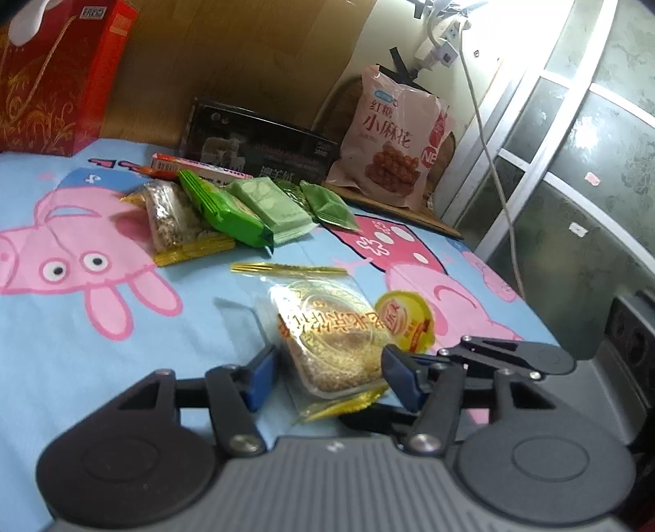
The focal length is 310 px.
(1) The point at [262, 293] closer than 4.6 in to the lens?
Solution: Nope.
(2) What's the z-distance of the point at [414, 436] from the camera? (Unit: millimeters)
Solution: 62 mm.
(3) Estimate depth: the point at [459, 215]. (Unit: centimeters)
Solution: 74.7 cm.
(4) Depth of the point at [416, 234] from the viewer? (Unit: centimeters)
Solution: 48.4 cm.
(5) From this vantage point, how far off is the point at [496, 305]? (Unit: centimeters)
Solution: 40.0 cm.
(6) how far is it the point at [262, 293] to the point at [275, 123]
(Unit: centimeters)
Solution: 26.1 cm.
